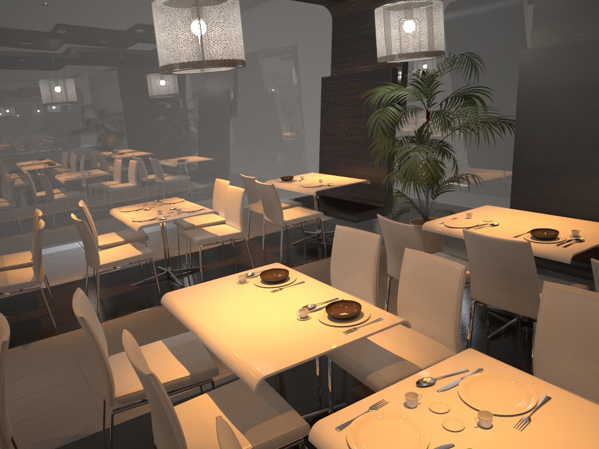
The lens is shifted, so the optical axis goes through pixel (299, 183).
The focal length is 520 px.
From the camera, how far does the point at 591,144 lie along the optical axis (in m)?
4.01

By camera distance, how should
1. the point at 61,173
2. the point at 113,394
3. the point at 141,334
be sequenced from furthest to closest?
1. the point at 61,173
2. the point at 141,334
3. the point at 113,394

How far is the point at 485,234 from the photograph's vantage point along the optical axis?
3467 millimetres

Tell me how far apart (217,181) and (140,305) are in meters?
1.86

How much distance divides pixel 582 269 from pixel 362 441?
9.27 feet

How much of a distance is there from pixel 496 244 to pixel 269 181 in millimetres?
3916

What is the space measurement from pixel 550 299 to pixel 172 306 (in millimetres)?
1823

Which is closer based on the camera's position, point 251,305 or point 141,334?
point 251,305

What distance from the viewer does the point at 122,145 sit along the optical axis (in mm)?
7241

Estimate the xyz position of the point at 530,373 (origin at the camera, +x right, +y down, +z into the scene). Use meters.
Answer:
(1.30, 1.07, 2.90)

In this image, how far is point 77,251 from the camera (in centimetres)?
680

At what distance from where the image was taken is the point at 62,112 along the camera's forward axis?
268 inches

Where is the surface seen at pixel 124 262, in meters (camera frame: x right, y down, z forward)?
(-1.55, 0.70, 4.59)

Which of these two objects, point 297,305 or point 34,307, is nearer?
point 297,305

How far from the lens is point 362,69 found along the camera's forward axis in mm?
6488

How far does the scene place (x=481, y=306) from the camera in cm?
403

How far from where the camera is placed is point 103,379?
2385mm

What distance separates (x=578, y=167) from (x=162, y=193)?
550cm

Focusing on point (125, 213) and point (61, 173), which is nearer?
point (125, 213)

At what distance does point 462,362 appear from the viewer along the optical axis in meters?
1.90

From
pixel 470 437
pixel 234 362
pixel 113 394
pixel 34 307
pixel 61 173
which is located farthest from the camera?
pixel 61 173

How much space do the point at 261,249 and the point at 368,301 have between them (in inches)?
121

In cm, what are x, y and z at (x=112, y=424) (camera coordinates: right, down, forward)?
(-86, 111, 238)
